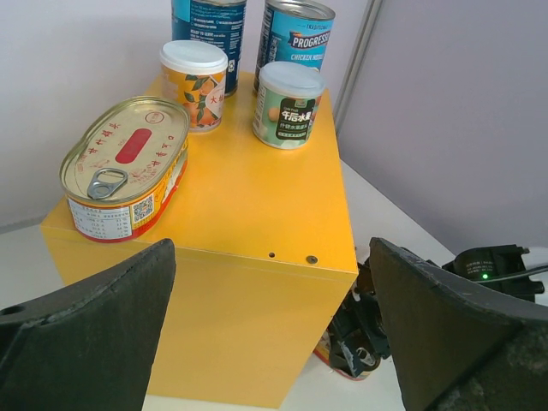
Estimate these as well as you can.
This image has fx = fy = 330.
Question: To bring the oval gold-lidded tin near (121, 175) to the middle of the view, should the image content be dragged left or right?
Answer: right

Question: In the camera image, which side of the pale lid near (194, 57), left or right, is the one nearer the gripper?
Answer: right

